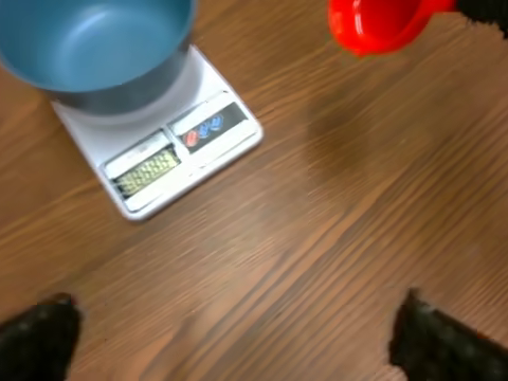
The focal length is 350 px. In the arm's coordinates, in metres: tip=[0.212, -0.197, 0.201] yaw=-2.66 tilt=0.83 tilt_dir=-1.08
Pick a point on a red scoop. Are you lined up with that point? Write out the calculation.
Red scoop: at (375, 25)
Spot straight below the gripper: (240, 322)
Error right in the picture ≈ 0.086 m
Error up in the picture ≈ 0.178 m
Picture right, in the arm's axes = (cos(yaw), sin(yaw)) = (cos(-2.66), sin(-2.66)) = (-0.886, -0.463)
Picture up, in the arm's axes = (-sin(yaw), cos(yaw)) = (0.463, -0.886)
Move = error right × picture right + error up × picture up = 0.086 × (-0.886, -0.463) + 0.178 × (0.463, -0.886) = (0.006, -0.198) m
Goal = tip + move = (0.212, -0.197) + (0.006, -0.198) = (0.218, -0.395) m
Length of the move = √(0.006² + (-0.198)²) = 0.198 m
Lined up (within 0.02 m)? 0.198 ≥ 0.02, so no
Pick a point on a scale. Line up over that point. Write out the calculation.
Scale: at (153, 148)
Spot straight below the gripper: (240, 322)
Error right in the picture ≈ -0.082 m
Error up in the picture ≈ 0.151 m
Picture right, in the arm's axes = (cos(yaw), sin(yaw)) = (cos(-2.66), sin(-2.66)) = (-0.886, -0.463)
Picture up, in the arm's axes = (-sin(yaw), cos(yaw)) = (0.463, -0.886)
Move = error right × picture right + error up × picture up = -0.082 × (-0.886, -0.463) + 0.151 × (0.463, -0.886) = (0.143, -0.096) m
Goal = tip + move = (0.212, -0.197) + (0.143, -0.096) = (0.355, -0.293) m
Length of the move = √(0.143² + (-0.096)²) = 0.172 m
Lined up to begin with (within 0.02 m)? 0.172 ≥ 0.02, so no
